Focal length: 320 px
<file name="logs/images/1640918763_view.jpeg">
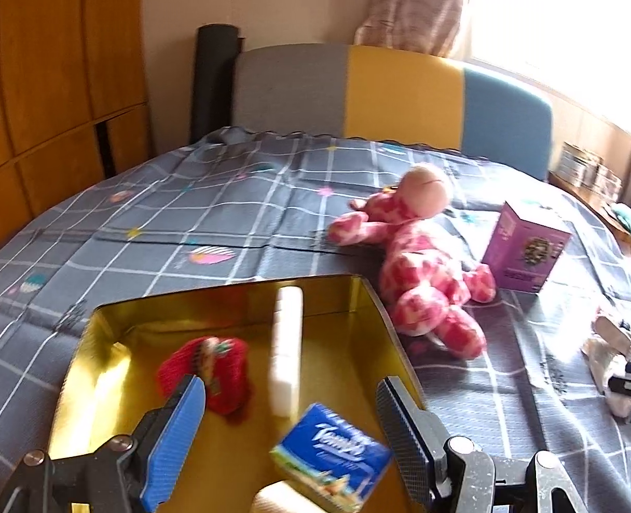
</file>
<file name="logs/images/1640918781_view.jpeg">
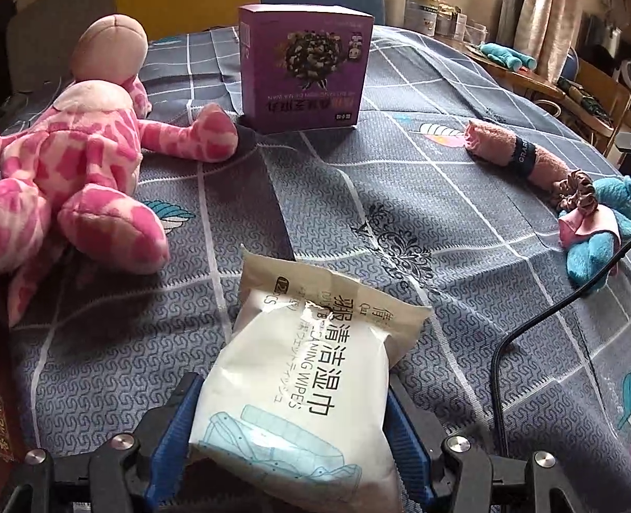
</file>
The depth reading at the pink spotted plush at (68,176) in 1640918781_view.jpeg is 129 millimeters.
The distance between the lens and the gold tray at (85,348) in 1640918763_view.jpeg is 226 millimeters.
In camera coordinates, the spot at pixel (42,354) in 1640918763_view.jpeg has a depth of 260 millimeters.
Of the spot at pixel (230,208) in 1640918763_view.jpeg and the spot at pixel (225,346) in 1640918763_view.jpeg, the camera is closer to the spot at pixel (225,346) in 1640918763_view.jpeg.
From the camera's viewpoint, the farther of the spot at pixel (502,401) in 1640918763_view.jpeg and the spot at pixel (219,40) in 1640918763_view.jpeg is the spot at pixel (219,40) in 1640918763_view.jpeg.
